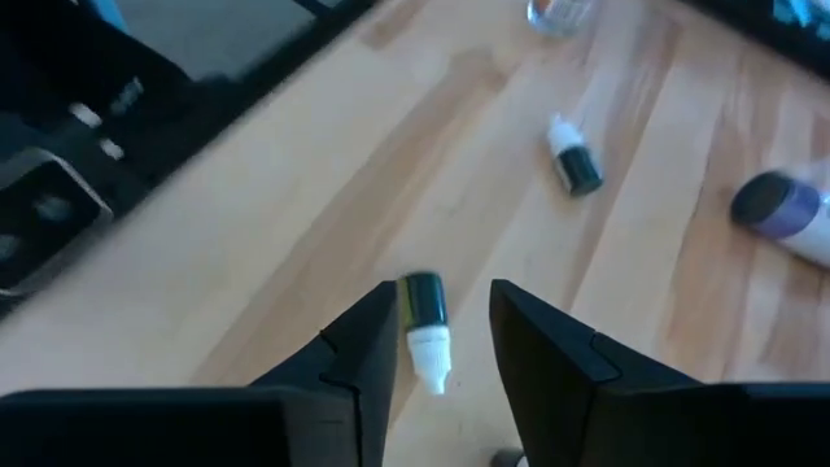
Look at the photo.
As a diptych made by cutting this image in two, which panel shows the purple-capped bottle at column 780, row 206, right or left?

right

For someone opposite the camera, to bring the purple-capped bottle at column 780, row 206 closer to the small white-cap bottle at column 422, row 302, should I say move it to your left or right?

right

